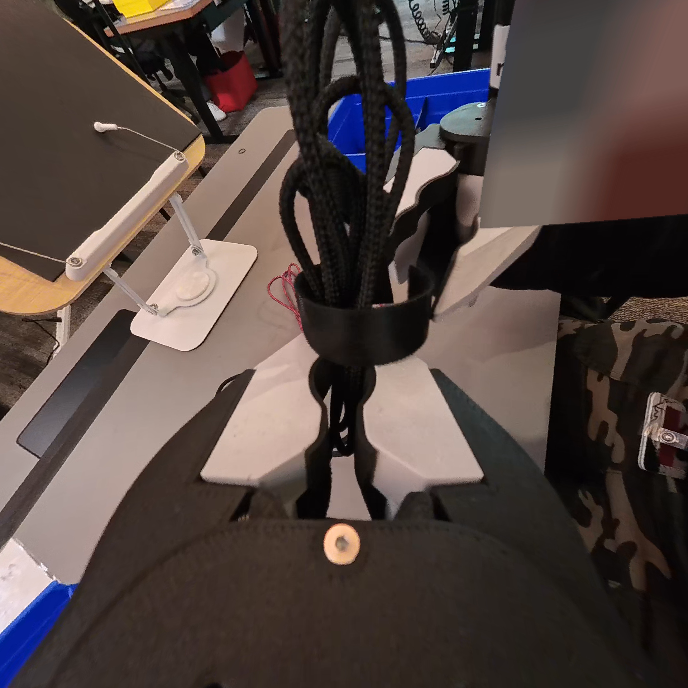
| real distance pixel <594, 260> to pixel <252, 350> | 0.403 m |
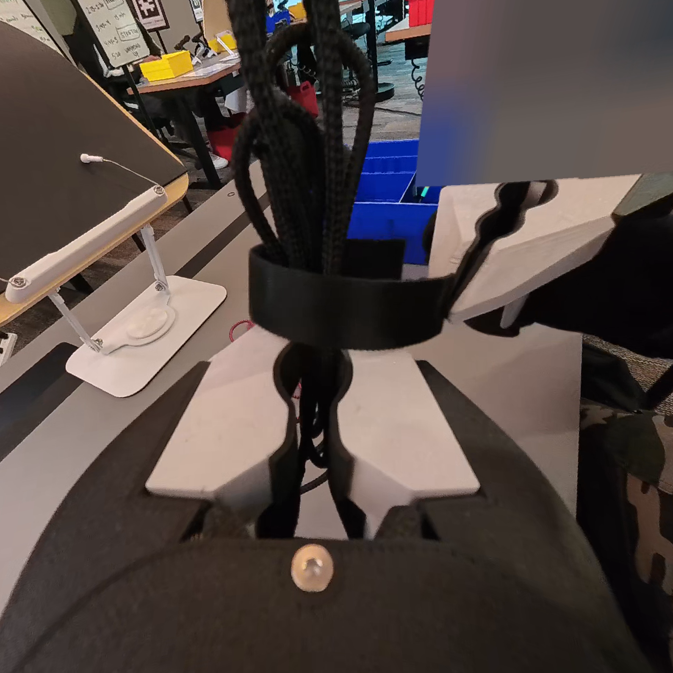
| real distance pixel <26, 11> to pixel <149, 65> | 1.234 m |
